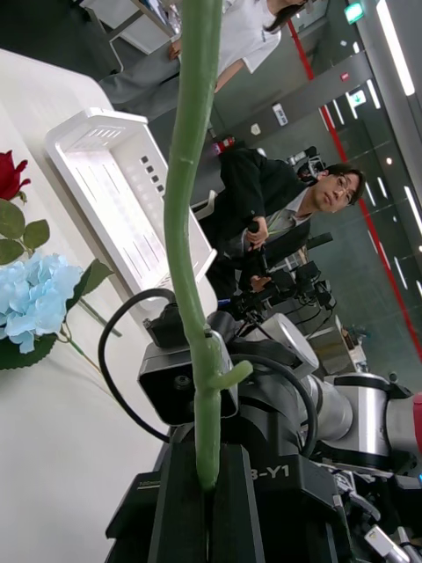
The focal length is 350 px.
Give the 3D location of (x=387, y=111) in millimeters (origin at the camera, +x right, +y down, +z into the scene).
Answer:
(2357, -2263, 4519)

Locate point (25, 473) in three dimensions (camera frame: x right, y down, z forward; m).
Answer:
(-0.200, 0.209, 0.371)

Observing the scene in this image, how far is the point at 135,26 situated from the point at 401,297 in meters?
4.616

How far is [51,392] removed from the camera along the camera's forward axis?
0.439m

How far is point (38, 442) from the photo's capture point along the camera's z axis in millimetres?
398

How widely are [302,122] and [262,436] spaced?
5.397 metres

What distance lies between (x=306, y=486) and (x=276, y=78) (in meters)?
5.676

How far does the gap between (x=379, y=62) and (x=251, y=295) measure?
4.834 meters

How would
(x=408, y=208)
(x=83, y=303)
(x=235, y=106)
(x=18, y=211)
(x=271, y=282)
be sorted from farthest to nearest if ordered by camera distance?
(x=235, y=106), (x=408, y=208), (x=271, y=282), (x=83, y=303), (x=18, y=211)

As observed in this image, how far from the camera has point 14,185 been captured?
1.533 ft

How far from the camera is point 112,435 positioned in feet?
1.647

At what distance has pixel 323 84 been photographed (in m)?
4.686

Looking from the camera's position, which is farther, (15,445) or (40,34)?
(40,34)

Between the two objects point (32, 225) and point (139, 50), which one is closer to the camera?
point (32, 225)

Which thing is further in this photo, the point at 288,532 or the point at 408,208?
the point at 408,208

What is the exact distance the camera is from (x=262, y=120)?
5.038 m

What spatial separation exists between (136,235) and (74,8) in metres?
3.191

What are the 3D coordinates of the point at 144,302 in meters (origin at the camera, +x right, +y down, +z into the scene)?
(-0.122, 0.038, 0.654)

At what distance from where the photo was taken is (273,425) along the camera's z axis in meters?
0.205

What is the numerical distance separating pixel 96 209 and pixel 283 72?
5.248 meters

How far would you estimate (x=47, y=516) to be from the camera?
37.4 cm

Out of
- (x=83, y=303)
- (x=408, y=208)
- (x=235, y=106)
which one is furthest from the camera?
(x=235, y=106)

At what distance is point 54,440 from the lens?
1.371 feet
